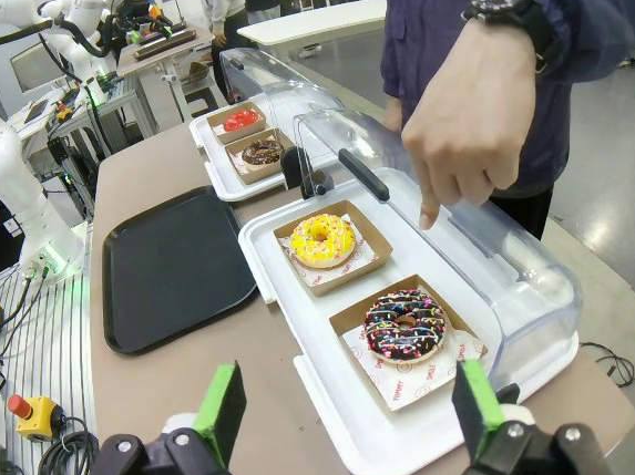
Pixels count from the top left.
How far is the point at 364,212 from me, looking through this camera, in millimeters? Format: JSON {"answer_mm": 642}
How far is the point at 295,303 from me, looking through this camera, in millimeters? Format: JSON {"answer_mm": 539}
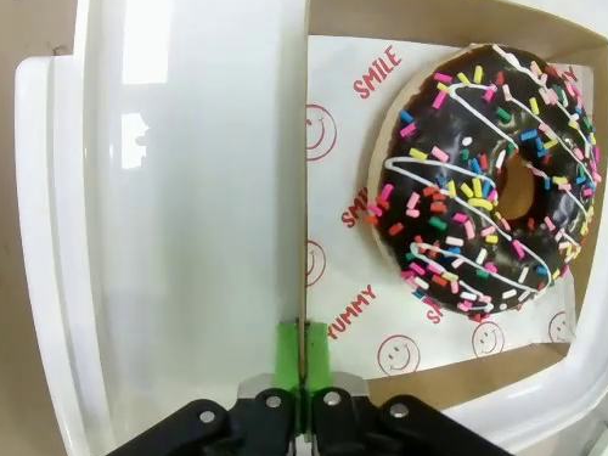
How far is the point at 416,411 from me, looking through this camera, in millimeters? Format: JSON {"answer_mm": 94}
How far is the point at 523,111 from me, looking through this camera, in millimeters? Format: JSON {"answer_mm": 128}
